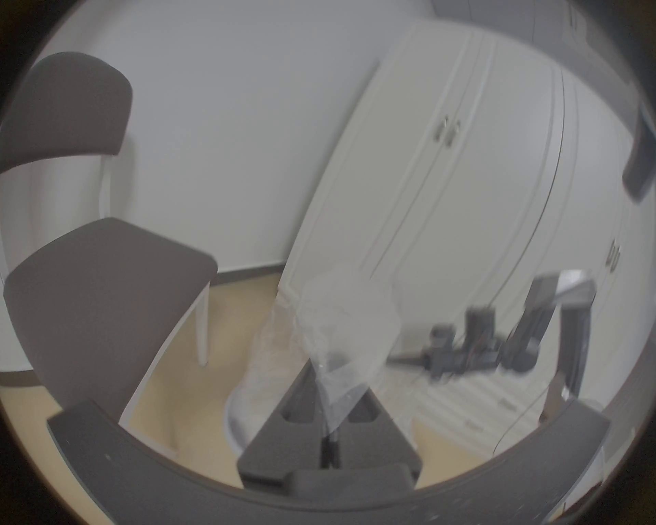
### If you measured from the camera, how much farther would the surface at (413, 380) be than the surface at (196, 184)?
Depth difference is 8.6 cm.

### Along the viewing direction, how far away is the surface at (271, 104)?
52.6 cm.

### whether the surface at (361, 179) is farther from the viewer than the surface at (269, 245)
Return a boolean.
False

